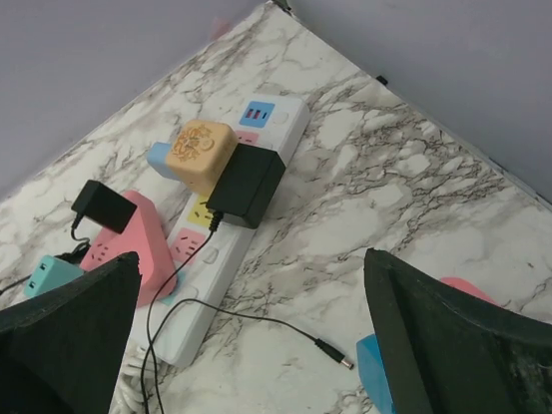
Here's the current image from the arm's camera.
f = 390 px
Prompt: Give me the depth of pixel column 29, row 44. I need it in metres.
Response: 0.476 m or so.

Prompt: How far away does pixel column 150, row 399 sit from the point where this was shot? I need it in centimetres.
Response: That's 36.1 cm.

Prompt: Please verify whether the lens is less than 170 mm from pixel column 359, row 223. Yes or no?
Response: No

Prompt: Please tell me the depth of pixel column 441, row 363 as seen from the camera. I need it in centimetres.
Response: It's roughly 8.6 cm from the lens.

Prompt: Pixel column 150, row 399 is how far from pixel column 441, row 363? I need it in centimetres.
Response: That's roughly 34.8 cm.

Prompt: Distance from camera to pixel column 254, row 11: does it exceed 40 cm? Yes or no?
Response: Yes

